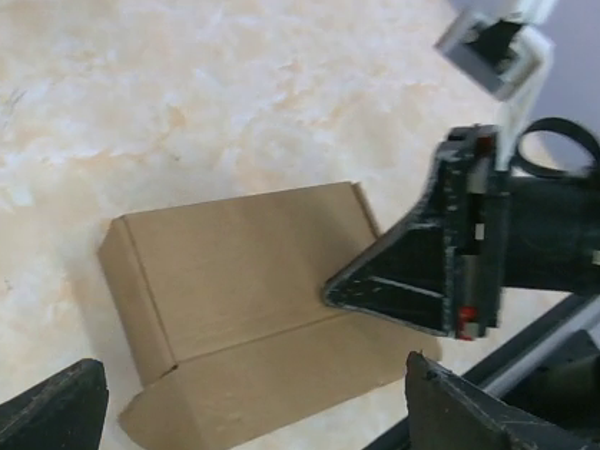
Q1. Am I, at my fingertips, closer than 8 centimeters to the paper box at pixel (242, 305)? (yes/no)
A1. no

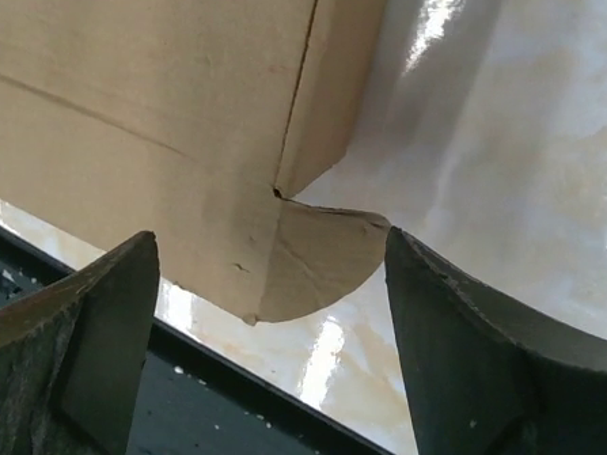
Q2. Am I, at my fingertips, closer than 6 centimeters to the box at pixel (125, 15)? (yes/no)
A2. no

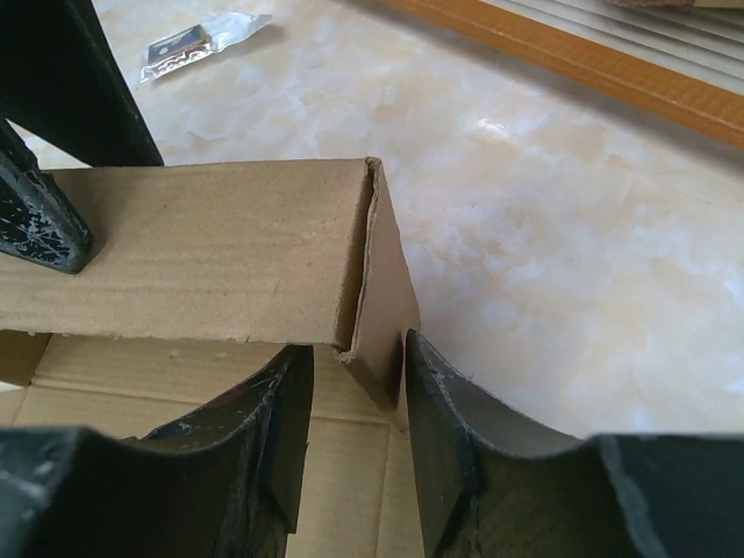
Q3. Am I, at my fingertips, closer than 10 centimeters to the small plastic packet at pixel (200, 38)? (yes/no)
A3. no

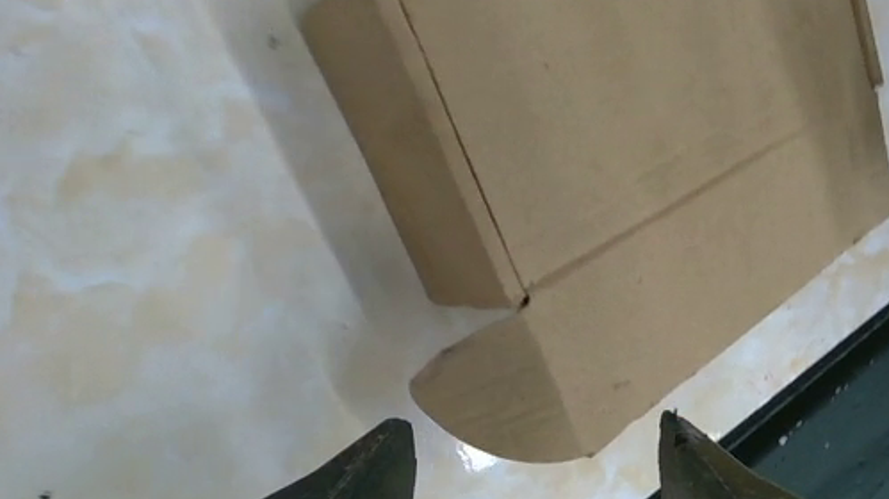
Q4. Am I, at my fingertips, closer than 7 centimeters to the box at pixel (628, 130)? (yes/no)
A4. no

